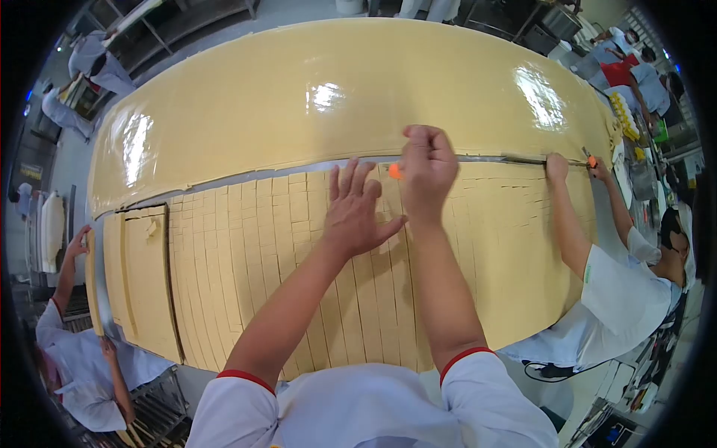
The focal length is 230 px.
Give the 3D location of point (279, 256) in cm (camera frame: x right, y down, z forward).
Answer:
(-16.9, 6.5, 46.1)

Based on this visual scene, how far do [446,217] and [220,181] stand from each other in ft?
1.767

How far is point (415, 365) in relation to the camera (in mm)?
454

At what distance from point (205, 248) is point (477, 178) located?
673 millimetres

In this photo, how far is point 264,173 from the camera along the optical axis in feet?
1.597

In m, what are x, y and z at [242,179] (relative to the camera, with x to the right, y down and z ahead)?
(-0.274, -0.108, 0.482)

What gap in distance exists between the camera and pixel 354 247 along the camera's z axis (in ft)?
1.260

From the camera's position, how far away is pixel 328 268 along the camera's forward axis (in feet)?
1.177

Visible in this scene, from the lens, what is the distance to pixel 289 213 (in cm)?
47.0

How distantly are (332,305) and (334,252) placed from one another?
0.155 metres

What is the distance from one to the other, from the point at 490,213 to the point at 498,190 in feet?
0.220

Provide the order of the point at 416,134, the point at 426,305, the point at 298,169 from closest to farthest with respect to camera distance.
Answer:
the point at 416,134
the point at 426,305
the point at 298,169

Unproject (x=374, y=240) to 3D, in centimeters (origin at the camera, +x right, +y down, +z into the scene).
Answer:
(2.4, 2.6, 40.0)

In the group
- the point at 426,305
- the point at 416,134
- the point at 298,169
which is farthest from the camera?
the point at 298,169

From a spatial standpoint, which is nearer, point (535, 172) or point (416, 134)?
point (416, 134)

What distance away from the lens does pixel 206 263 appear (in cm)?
46.0

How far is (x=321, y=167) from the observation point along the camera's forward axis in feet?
1.583

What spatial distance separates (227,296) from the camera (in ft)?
1.476

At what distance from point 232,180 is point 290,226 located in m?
0.194

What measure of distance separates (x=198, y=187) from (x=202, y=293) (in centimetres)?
26.8

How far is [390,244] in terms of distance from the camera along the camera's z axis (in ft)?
1.544

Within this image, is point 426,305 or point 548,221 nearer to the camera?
point 426,305
